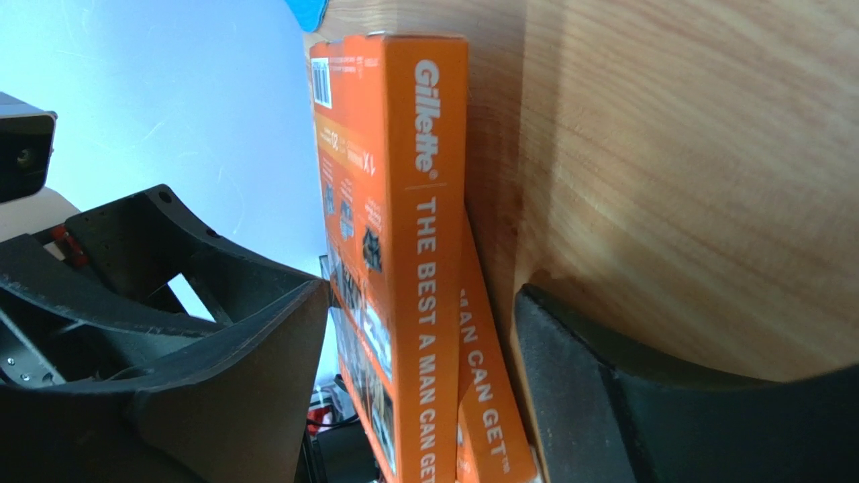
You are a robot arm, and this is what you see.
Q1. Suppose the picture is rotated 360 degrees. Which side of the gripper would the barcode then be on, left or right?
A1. left

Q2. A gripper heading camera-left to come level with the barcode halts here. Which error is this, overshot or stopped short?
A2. stopped short

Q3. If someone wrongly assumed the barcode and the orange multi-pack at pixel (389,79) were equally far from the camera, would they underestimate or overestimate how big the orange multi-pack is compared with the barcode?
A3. overestimate

